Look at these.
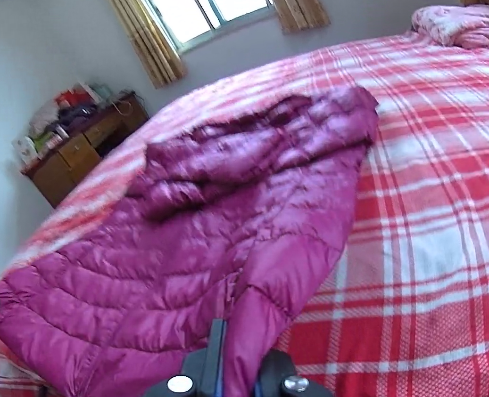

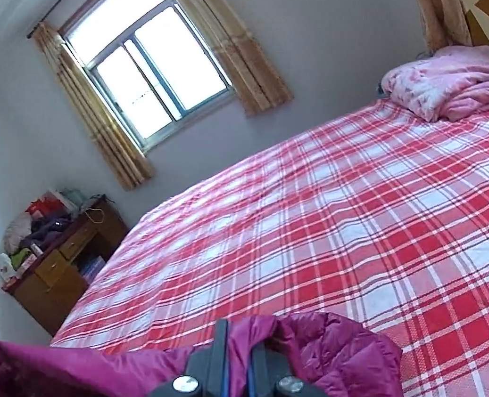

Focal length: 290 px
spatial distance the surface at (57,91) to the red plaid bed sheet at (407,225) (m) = 2.89
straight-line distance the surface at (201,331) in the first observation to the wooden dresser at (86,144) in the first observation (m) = 2.30
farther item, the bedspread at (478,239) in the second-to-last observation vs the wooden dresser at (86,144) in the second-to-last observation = wooden dresser
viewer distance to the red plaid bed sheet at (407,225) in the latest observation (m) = 0.43
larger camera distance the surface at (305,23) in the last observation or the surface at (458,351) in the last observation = surface at (305,23) in the last observation
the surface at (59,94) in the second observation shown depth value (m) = 2.21
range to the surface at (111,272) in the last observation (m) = 1.04
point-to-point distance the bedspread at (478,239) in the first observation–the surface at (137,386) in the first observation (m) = 0.30
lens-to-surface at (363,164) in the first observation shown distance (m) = 0.32
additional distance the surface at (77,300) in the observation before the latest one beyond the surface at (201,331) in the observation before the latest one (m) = 0.07
